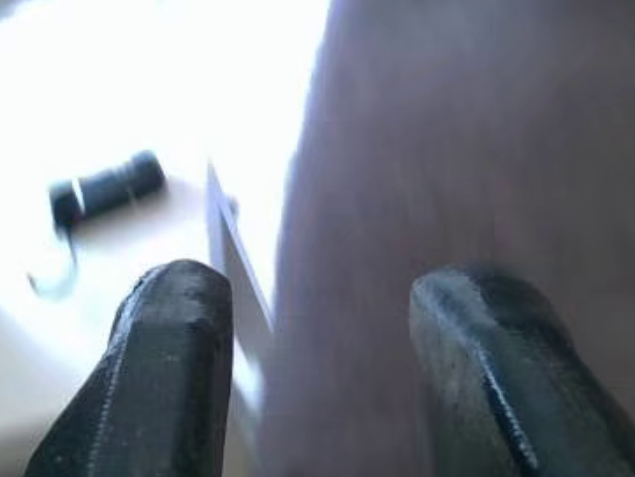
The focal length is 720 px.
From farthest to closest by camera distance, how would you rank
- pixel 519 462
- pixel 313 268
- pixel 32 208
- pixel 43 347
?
pixel 32 208
pixel 43 347
pixel 313 268
pixel 519 462

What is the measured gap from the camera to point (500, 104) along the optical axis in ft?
1.104

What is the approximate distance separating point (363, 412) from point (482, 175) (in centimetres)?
11.6

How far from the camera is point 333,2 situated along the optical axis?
0.526m

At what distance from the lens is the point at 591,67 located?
1.181ft

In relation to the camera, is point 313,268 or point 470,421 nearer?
point 470,421

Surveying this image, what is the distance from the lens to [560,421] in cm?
6.4

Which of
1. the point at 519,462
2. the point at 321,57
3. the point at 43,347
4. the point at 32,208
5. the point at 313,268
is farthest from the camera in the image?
the point at 32,208

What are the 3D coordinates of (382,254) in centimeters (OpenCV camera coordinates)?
(2.5, 0.6, 28.2)

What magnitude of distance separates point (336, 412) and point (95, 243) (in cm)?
54.1

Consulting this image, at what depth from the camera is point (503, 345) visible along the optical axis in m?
0.074

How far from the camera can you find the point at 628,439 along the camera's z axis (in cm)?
6.4

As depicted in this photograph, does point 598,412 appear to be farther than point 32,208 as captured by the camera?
No

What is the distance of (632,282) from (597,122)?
0.325ft

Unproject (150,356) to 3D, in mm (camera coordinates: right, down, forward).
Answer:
(-17, 12, 70)

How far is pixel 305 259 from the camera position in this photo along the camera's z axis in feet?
1.022

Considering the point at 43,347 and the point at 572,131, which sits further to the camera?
the point at 43,347

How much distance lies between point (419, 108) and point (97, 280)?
0.440 metres

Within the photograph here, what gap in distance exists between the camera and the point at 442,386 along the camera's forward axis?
89 mm

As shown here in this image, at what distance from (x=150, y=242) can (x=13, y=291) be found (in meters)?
0.148

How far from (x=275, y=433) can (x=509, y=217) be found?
12.1cm

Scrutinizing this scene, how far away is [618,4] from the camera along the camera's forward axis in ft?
1.418

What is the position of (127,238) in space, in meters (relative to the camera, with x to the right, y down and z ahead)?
(-0.196, 0.000, 0.724)
